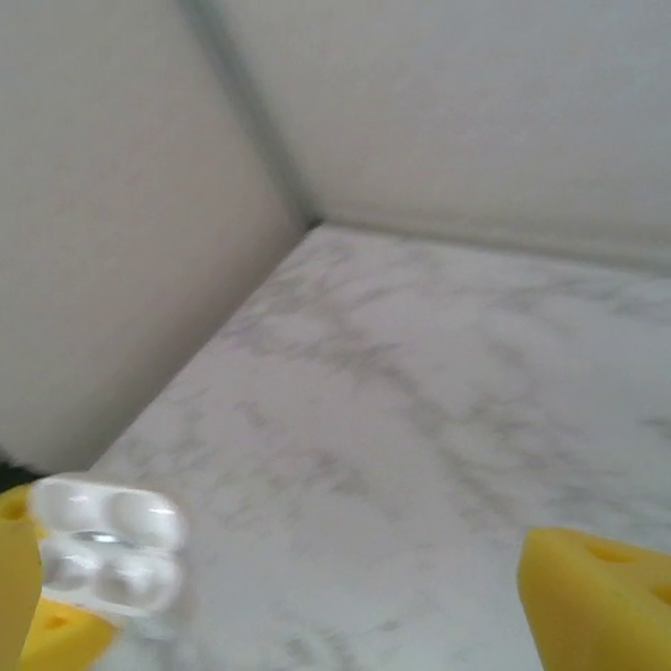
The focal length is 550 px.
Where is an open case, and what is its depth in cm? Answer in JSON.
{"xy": [102, 557], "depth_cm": 18.3}
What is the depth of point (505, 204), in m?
0.66
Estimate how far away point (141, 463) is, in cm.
71.4
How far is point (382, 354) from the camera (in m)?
0.65
